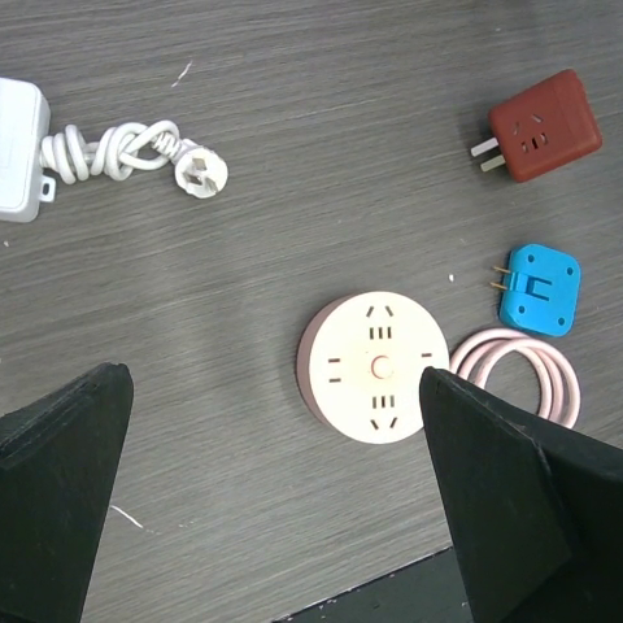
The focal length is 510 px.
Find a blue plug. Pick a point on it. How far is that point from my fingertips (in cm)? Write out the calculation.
Where the fingertips would meet: pixel (275, 376), depth ≈ 14.9 cm
Blue plug: pixel (540, 284), depth ≈ 38.1 cm
Ahead = object depth − fingertip depth = 38.1 − 14.9 = 23.2 cm
Right of the fingertips ≈ 19.4 cm
Down from the fingertips ≈ -4.0 cm
Total distance = √(ahead² + right² + down²) = √(23.2² + 19.4² + (-4.0)²) = 30.5 cm
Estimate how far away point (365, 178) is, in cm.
37.1
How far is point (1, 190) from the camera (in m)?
0.287
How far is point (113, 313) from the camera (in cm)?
32.6
